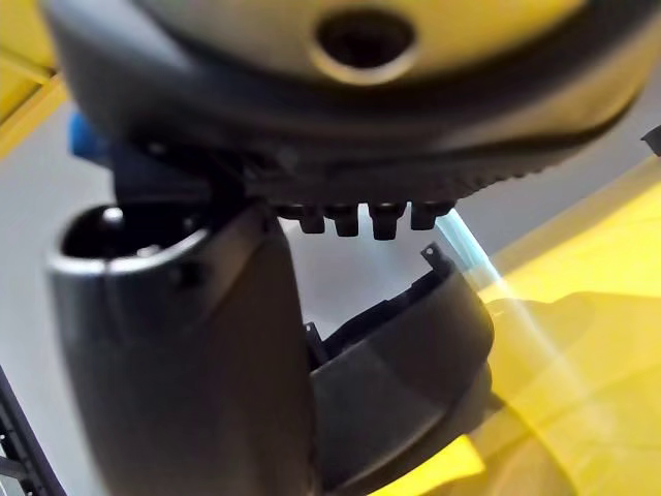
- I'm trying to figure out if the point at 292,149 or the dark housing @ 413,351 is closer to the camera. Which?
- the point at 292,149
